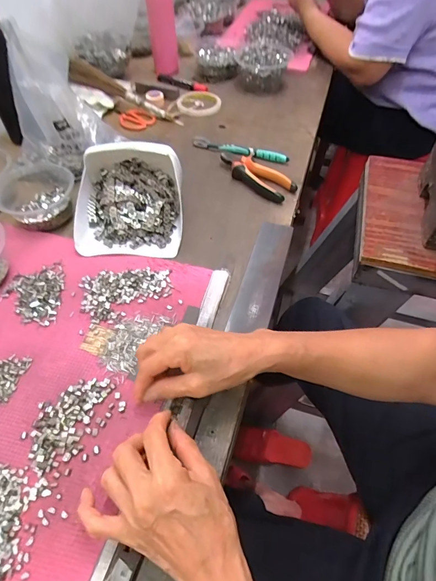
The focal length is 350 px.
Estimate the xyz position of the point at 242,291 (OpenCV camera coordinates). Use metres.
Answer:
(0.032, 0.002, 0.467)

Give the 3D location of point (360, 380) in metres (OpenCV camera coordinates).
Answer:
(0.146, 0.092, 0.362)

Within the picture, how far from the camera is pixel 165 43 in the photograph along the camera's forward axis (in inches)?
34.01

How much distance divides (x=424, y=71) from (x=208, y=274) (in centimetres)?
88.6

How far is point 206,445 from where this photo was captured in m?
0.352

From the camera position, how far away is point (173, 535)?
25.7cm

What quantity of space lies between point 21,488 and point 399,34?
114.9 centimetres

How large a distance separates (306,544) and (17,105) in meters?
0.785

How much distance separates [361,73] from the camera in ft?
3.071

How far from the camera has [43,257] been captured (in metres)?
0.490

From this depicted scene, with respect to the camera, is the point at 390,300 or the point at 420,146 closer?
the point at 390,300

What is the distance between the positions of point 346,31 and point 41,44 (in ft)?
2.442

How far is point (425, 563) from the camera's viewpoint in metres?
0.321

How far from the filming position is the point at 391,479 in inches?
19.70

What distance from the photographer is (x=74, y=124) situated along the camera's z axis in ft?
2.020

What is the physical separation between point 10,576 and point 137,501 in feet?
0.423

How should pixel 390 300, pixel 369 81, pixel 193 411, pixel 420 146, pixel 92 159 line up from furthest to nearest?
pixel 420 146, pixel 369 81, pixel 390 300, pixel 92 159, pixel 193 411

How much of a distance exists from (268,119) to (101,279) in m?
0.507

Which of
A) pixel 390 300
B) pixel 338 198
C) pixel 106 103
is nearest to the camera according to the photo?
pixel 390 300

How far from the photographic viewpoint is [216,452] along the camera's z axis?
34.9 centimetres

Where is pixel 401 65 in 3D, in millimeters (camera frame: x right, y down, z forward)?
(481, -590, 924)

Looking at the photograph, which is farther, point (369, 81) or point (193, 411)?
point (369, 81)

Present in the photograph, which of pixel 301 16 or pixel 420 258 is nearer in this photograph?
pixel 420 258
